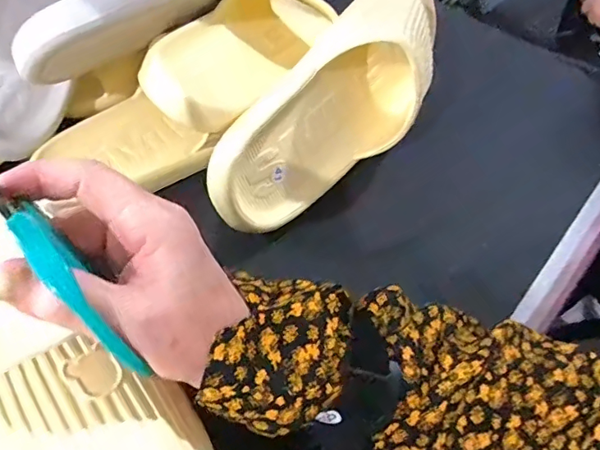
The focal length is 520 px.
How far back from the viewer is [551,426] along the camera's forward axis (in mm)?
268

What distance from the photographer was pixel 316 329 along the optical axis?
0.771 ft

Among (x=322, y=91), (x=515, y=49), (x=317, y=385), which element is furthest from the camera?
(x=515, y=49)

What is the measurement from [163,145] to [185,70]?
78 mm

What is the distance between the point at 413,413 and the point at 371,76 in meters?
0.280

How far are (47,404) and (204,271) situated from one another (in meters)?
0.080

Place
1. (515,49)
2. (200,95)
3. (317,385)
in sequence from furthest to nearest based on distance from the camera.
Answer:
(515,49) → (200,95) → (317,385)

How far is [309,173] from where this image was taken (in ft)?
1.262

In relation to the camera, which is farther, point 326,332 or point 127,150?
point 127,150

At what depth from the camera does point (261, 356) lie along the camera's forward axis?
0.760 ft

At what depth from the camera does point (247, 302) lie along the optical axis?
241mm

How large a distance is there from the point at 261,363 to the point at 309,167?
18.7cm

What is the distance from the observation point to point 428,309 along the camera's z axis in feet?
0.939

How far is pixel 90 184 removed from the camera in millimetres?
207

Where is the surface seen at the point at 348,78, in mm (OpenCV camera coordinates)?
(37, -113, 394)

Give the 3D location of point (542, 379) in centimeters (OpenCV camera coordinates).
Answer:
(12.4, 7.9, 27.7)

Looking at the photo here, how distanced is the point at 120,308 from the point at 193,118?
0.166 m

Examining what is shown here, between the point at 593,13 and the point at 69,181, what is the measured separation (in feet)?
2.322

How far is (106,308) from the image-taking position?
0.630 ft

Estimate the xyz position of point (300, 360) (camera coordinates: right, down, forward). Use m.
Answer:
(0.000, 0.060, 0.232)

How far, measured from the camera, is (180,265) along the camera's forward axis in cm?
21.2

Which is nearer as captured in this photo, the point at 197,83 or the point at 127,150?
the point at 197,83

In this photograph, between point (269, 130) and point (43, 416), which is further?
point (269, 130)
